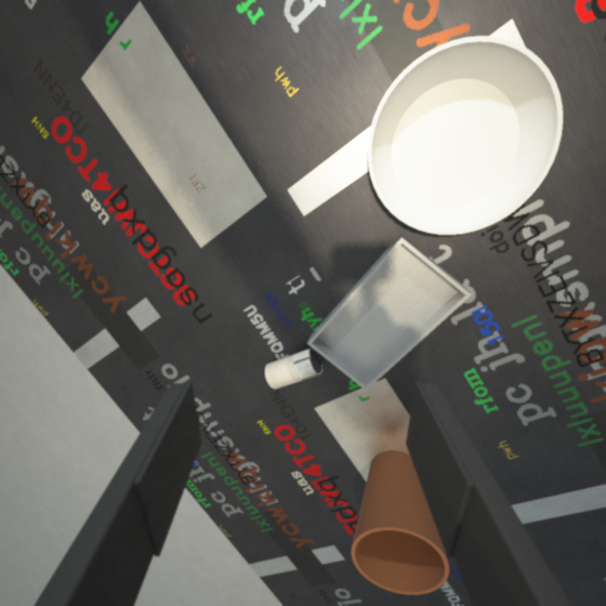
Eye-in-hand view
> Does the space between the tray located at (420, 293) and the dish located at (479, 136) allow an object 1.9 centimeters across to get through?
No.
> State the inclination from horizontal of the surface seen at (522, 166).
47 degrees.
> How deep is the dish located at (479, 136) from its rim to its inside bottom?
2.1 centimeters.
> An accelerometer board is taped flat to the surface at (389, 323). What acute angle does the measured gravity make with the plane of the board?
90 degrees.
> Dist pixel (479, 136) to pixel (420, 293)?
12.1 centimeters.
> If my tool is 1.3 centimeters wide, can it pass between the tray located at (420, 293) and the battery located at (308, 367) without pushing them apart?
No.
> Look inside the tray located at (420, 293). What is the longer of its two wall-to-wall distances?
11.7 centimeters.
